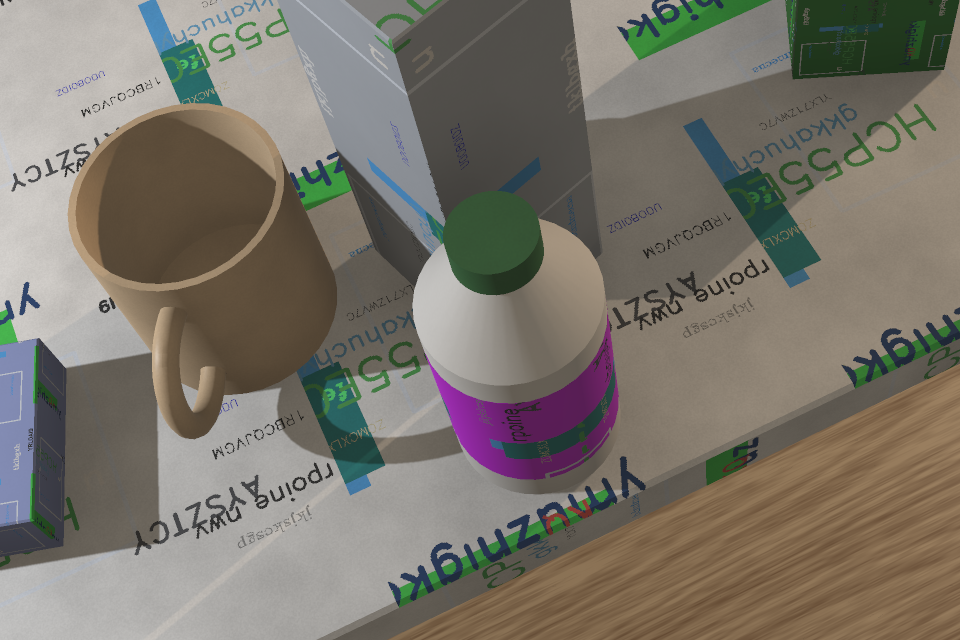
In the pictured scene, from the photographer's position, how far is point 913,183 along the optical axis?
1.937 feet

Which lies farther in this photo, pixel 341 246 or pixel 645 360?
pixel 341 246

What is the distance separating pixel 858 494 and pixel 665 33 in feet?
3.033

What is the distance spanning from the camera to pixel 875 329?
1.845 ft

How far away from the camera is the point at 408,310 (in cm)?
59.5

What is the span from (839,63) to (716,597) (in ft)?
2.991

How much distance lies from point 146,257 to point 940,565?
3.421ft

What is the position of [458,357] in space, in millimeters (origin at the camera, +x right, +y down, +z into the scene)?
(-7, 12, 467)

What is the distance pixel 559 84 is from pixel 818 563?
41.30 inches

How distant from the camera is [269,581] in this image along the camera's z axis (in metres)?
0.548

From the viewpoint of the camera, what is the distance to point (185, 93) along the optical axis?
66.6 centimetres

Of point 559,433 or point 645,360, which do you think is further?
point 645,360

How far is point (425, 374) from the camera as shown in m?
0.580

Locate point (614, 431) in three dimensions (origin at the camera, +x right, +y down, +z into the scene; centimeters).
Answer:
(5.1, 4.2, 54.8)

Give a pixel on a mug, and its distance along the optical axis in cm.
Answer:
(189, 224), 61.1 cm

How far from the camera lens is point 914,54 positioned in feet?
1.985

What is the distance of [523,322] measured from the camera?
0.457m

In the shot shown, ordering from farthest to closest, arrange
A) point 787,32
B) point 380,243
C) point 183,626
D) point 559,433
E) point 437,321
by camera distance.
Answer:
1. point 787,32
2. point 380,243
3. point 183,626
4. point 559,433
5. point 437,321
